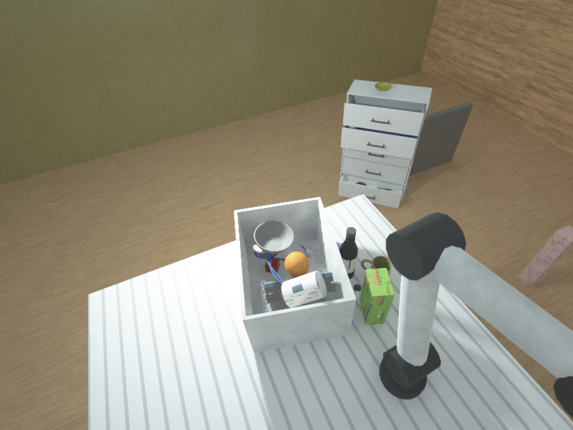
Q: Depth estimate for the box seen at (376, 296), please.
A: 886 millimeters
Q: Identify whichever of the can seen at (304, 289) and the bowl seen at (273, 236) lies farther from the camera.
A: the bowl
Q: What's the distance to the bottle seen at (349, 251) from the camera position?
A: 1025 millimeters
